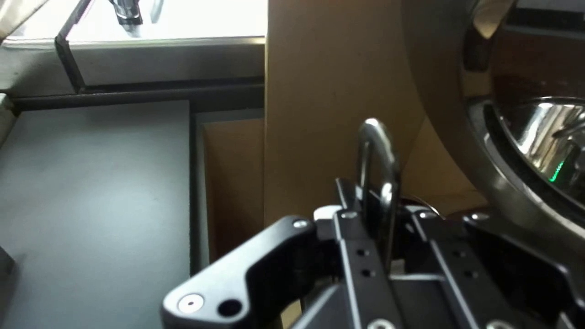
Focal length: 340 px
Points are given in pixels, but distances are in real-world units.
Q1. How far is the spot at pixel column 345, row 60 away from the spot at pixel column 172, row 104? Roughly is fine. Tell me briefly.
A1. Around 180 mm.

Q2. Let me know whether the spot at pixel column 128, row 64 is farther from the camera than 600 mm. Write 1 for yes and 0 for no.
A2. 0

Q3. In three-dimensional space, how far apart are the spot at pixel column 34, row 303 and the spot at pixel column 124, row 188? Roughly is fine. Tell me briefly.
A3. roughly 94 mm

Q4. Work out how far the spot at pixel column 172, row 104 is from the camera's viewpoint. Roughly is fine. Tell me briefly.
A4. About 346 mm from the camera.

